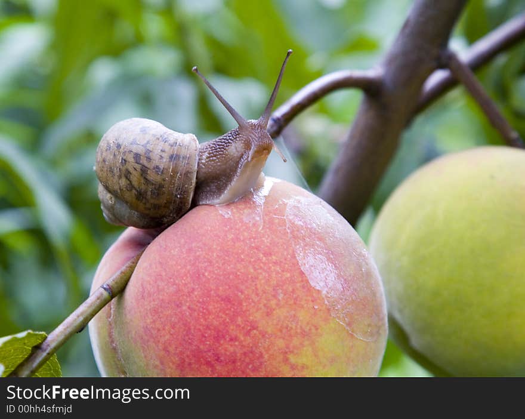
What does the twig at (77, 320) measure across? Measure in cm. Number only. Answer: 0.4
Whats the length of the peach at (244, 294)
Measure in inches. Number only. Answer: 2.6
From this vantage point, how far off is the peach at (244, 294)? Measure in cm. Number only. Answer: 23.0
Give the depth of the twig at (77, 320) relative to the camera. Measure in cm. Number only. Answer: 23.0
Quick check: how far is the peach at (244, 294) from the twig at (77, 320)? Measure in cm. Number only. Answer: 3.8
